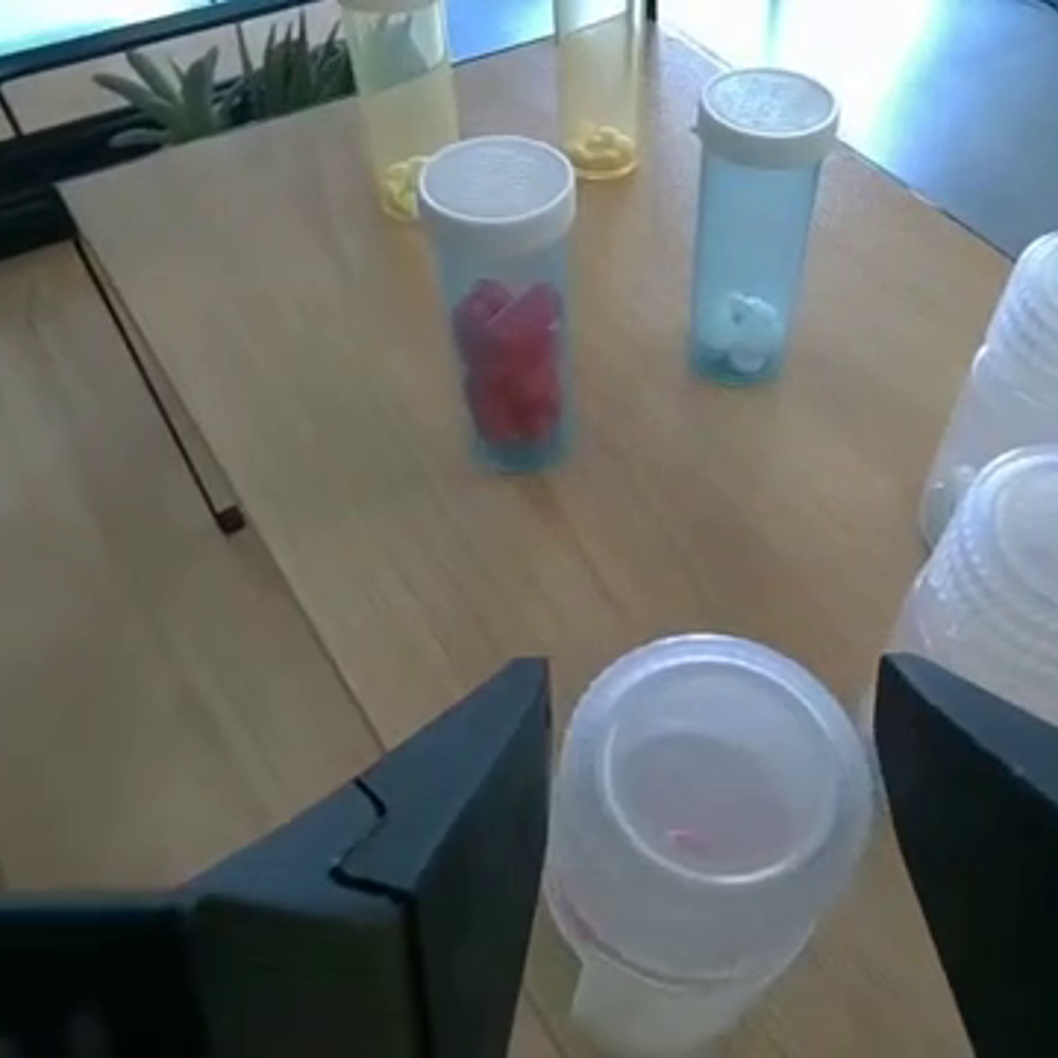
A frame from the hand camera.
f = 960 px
Prompt: Report the longest visible dimension of the blue bottle located at (768, 107). Measure in centimetres. Answer in JSON.
Response: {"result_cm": 6.4}

Prompt: The blue bottle located at (768, 107) width? Measure in centimetres. Answer in JSON.
Response: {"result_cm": 2.2}

Prompt: Between the pale yellow bottle located at (421, 119) and the blue bottle located at (768, 107), what's the distance? Measure in centimetres. Answer in JSON.
Response: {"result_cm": 10.0}

Prompt: Need the farther of the blue bottle located at (768, 107) and the pale yellow bottle located at (421, 119) from the camera. Answer in JSON.
Response: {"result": "pale yellow bottle"}

